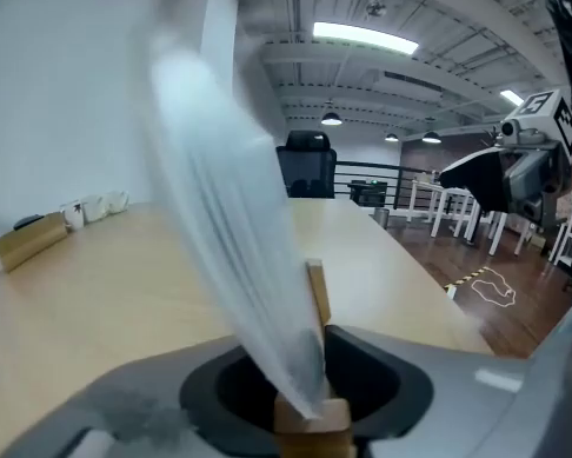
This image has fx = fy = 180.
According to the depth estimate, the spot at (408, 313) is 0.14 m from the camera.
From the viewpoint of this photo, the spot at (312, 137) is 1.30 m away.
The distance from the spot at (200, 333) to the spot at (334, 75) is 4.63 m.
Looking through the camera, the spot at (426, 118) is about 3.43 m away.
